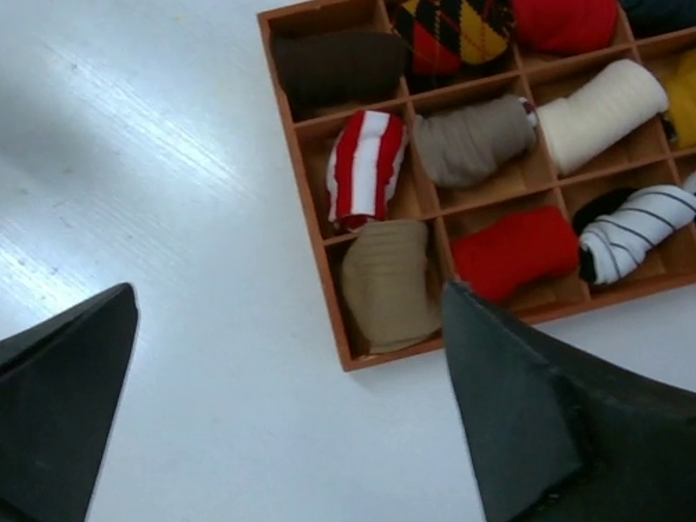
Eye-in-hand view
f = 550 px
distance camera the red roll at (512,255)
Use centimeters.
About 37 centimeters from the camera.
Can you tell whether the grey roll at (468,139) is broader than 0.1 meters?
no
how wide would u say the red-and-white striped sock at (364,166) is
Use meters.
It measures about 0.05 meters.
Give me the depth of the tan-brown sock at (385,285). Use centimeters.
Depth: 36 centimeters.
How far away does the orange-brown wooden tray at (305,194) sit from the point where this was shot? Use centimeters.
About 38 centimeters from the camera.
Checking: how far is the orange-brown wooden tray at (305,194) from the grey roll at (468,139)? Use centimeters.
Looks like 12 centimeters.
